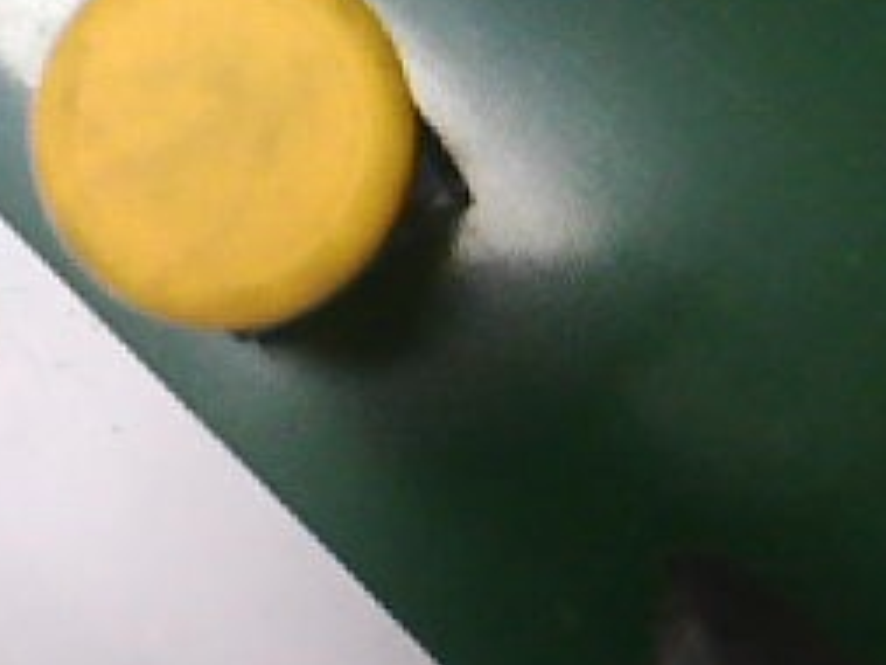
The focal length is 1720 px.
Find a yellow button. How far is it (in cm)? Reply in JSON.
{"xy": [222, 117], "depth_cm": 11.8}
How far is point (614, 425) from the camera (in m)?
0.233
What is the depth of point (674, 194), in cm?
23.3
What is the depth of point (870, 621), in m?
0.228
